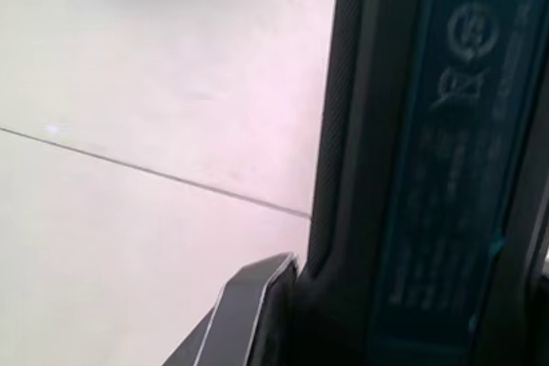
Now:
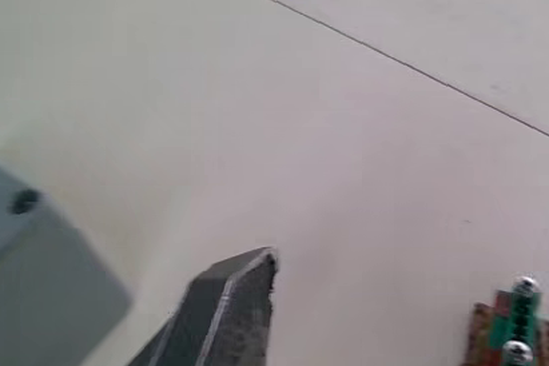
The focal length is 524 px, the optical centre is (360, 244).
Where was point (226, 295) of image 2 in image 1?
on the gripper
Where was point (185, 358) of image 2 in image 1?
on the gripper
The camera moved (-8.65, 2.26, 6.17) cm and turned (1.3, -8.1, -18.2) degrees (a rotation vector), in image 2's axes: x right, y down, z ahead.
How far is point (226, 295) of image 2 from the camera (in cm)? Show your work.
Match in image 1: it moves with the camera, so can't triangulate
Depth ≈ 7.3 cm
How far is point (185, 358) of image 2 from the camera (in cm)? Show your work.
Match in image 1: it moves with the camera, so can't triangulate
Depth ≈ 6.3 cm
